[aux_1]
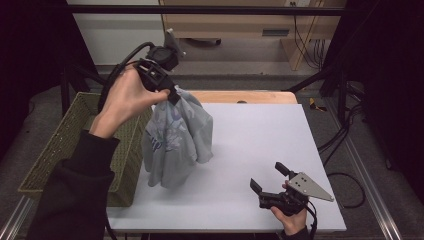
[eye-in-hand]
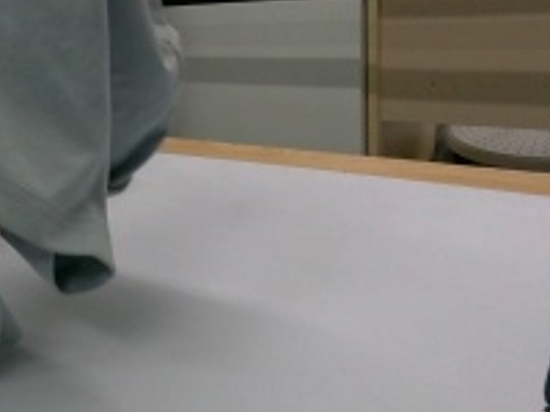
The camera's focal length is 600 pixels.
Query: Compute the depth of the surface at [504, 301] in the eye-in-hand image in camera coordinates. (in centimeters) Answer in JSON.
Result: {"estimate_cm": 33.5}
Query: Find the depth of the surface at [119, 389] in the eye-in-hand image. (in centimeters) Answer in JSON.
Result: {"estimate_cm": 28.3}
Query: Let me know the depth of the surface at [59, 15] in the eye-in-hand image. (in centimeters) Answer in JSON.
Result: {"estimate_cm": 24.5}
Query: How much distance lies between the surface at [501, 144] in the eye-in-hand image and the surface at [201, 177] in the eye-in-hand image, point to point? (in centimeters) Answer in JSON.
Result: {"estimate_cm": 143.0}
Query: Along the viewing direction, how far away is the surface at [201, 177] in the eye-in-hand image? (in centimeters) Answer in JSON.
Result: {"estimate_cm": 54.5}
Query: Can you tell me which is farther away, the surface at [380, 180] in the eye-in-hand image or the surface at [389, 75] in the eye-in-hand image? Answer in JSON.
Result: {"estimate": "surface at [389, 75] in the eye-in-hand image"}
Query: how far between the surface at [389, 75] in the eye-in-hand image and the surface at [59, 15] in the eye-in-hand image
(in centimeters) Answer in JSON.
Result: {"estimate_cm": 136.1}
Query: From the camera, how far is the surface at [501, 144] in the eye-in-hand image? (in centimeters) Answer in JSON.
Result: {"estimate_cm": 178.5}
